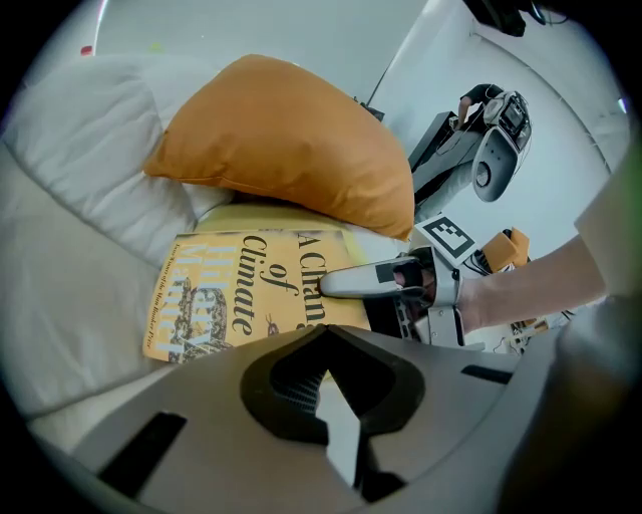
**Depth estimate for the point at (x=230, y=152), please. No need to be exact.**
Roughly 6 in.

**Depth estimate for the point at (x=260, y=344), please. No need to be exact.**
Roughly 3 in.

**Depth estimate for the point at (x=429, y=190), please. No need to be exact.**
Roughly 43 in.

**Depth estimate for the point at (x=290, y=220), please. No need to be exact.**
Roughly 11 in.

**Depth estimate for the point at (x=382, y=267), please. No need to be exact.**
Roughly 5 in.

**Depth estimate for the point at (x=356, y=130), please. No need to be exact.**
Roughly 9 in.

